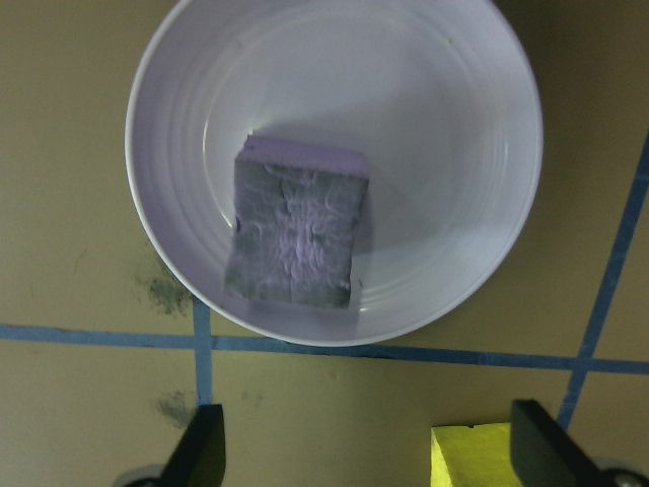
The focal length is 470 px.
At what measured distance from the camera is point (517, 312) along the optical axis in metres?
0.285

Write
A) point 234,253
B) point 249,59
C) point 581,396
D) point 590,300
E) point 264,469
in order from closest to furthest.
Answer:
point 234,253
point 249,59
point 590,300
point 581,396
point 264,469

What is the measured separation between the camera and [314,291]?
0.684 feet

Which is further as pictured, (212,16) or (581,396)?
(581,396)

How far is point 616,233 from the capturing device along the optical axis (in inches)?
10.51

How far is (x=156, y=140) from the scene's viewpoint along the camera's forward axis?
229mm

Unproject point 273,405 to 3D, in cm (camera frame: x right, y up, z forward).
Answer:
(-3.7, -10.8, 30.8)

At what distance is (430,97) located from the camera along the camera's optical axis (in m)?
0.237

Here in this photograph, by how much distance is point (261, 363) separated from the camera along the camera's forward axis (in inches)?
11.65

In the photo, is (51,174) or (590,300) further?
(590,300)

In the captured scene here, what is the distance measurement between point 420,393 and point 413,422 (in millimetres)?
24

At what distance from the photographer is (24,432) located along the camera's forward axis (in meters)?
0.314

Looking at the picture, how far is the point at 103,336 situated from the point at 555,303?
10.85 inches

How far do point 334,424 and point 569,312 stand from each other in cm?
16.6

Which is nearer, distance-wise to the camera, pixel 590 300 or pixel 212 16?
pixel 212 16

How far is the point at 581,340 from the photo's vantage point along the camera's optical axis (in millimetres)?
292

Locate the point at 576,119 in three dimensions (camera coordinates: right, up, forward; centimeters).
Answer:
(12.9, 6.3, 24.4)

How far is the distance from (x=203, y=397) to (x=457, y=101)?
0.775 ft

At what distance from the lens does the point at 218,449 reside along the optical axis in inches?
5.40

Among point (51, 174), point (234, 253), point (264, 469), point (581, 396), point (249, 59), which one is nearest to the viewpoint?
point (234, 253)

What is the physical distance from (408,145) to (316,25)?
74 millimetres

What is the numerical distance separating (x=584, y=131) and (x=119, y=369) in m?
0.306

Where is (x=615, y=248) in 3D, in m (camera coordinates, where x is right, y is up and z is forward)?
(0.165, -0.004, 0.270)
